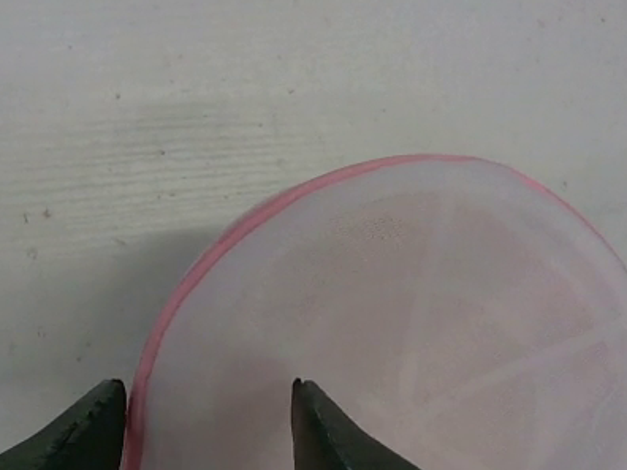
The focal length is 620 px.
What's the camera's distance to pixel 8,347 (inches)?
Approximately 8.8 inches
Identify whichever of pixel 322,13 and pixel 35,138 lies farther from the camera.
Pixel 322,13
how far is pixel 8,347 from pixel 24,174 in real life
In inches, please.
Approximately 2.6 inches
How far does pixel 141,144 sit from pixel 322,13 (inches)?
Approximately 4.0 inches
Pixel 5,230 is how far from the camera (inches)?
Approximately 8.8 inches
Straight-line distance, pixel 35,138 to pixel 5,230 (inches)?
Approximately 1.5 inches
